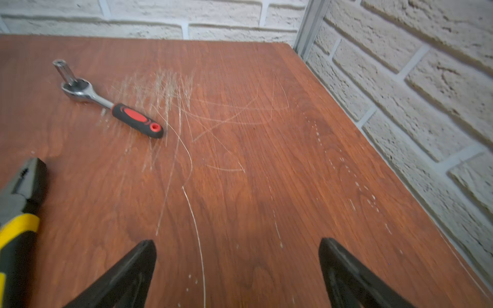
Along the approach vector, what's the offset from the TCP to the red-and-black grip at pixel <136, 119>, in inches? 4.7 inches
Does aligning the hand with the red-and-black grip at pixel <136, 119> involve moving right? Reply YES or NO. NO
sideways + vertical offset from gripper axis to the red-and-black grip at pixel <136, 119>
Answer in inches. left by 4.5 inches / up by 1.3 inches
